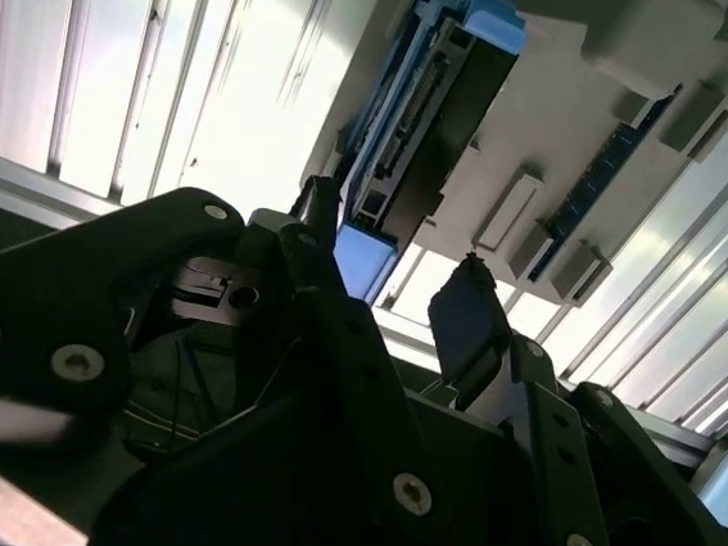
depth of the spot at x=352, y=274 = 17.6 cm
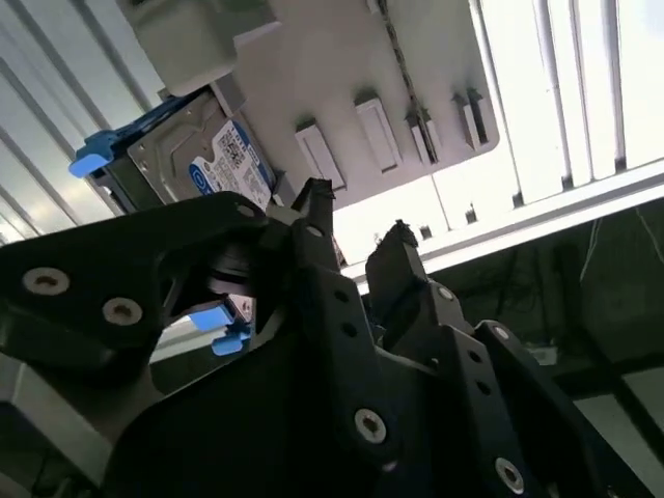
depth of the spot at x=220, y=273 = 10.4 cm
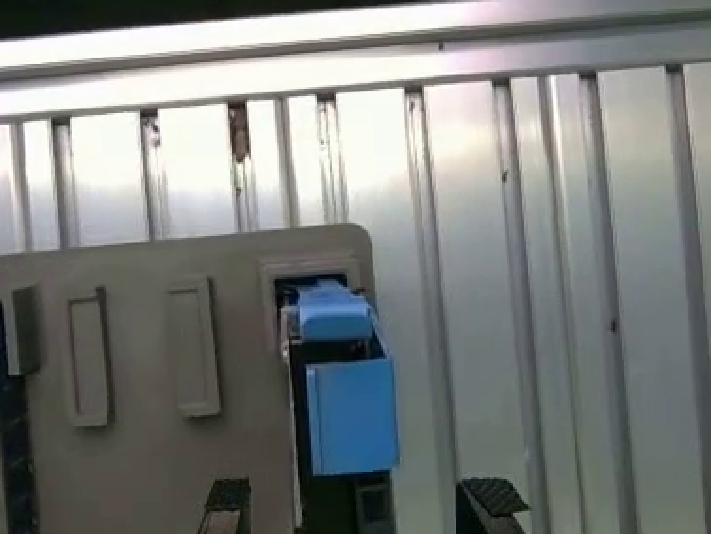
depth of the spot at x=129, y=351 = 32.3 cm
